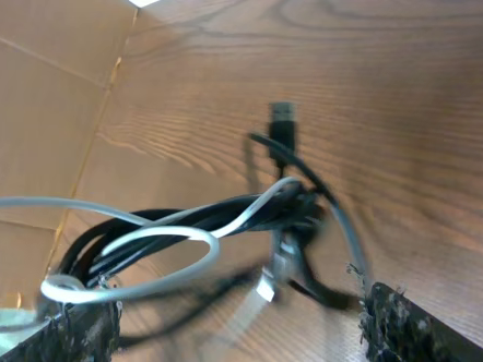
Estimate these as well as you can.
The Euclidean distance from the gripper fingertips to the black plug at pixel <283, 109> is 0.38 metres.
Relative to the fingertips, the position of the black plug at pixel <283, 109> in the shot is higher.
